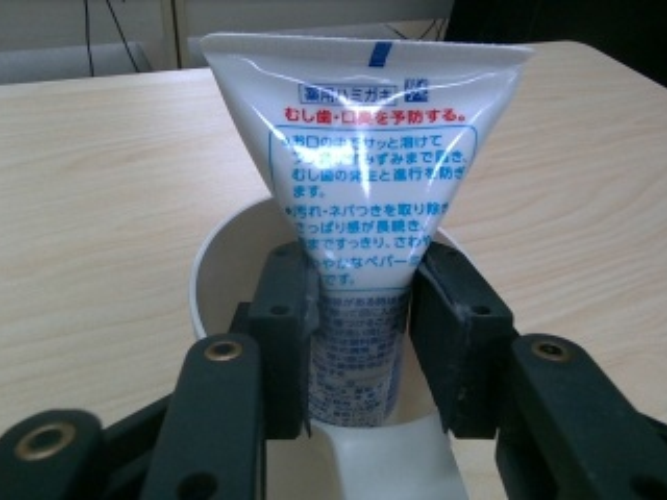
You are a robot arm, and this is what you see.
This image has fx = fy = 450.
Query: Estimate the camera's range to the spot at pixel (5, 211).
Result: 23.7 centimetres
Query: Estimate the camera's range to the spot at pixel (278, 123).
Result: 8.6 centimetres
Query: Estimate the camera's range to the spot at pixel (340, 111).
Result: 8.6 centimetres
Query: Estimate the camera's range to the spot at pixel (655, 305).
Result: 26.3 centimetres
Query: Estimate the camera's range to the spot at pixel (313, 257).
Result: 9.2 centimetres
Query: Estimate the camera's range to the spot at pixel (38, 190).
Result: 25.2 centimetres
